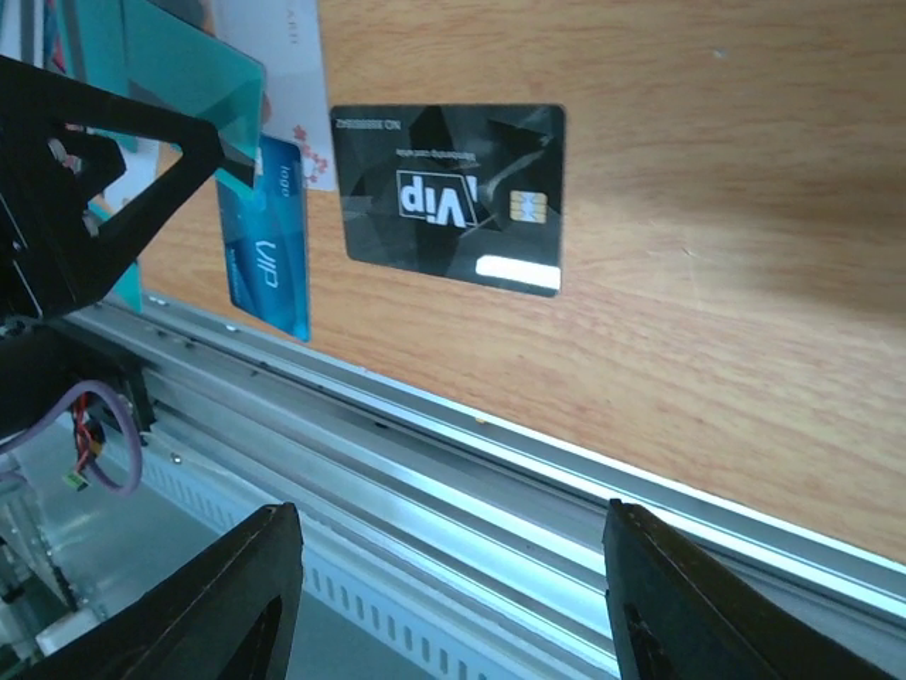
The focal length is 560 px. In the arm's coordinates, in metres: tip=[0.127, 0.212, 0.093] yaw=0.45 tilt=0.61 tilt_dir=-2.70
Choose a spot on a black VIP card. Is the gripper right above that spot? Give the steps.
Black VIP card: pixel (450, 190)
Going straight down, the gripper lands at: (627, 346)
Offset right in the image ~ -0.060 m
Offset up in the image ~ 0.038 m
Image right, in the arm's axes = (cos(yaw), sin(yaw)) = (cos(0.45), sin(0.45)) = (0.900, 0.435)
Image up, in the arm's axes = (-sin(yaw), cos(yaw)) = (-0.435, 0.900)
Move = offset right * image right + offset up * image up = -0.060 * (0.900, 0.435) + 0.038 * (-0.435, 0.900) = (-0.071, 0.008) m
Goal = tip + move = (0.127, 0.212) + (-0.071, 0.008) = (0.056, 0.220) m
Distance to move = sqrt((-0.071)**2 + 0.008**2) = 0.071 m
Lined up (within 0.02 m)? 0.071 >= 0.02, so no
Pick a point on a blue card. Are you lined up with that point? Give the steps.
Blue card: pixel (262, 225)
Going straight down, the gripper lands at: (627, 346)
Offset right in the image ~ -0.154 m
Offset up in the image ~ 0.013 m
Image right, in the arm's axes = (cos(yaw), sin(yaw)) = (cos(0.45), sin(0.45)) = (0.900, 0.435)
Image up, in the arm's axes = (-sin(yaw), cos(yaw)) = (-0.435, 0.900)
Move = offset right * image right + offset up * image up = -0.154 * (0.900, 0.435) + 0.013 * (-0.435, 0.900) = (-0.144, -0.055) m
Goal = tip + move = (0.127, 0.212) + (-0.144, -0.055) = (-0.017, 0.157) m
Distance to move = sqrt((-0.144)**2 + (-0.055)**2) = 0.154 m
Lined up (within 0.02 m)? 0.154 >= 0.02, so no
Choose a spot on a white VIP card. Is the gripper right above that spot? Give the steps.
White VIP card: pixel (275, 31)
Going straight down, the gripper lands at: (627, 346)
Offset right in the image ~ -0.130 m
Offset up in the image ~ 0.084 m
Image right, in the arm's axes = (cos(yaw), sin(yaw)) = (cos(0.45), sin(0.45)) = (0.900, 0.435)
Image up, in the arm's axes = (-sin(yaw), cos(yaw)) = (-0.435, 0.900)
Move = offset right * image right + offset up * image up = -0.130 * (0.900, 0.435) + 0.084 * (-0.435, 0.900) = (-0.154, 0.019) m
Goal = tip + move = (0.127, 0.212) + (-0.154, 0.019) = (-0.027, 0.231) m
Distance to move = sqrt((-0.154)**2 + 0.019**2) = 0.155 m
Lined up (within 0.02 m)? 0.155 >= 0.02, so no
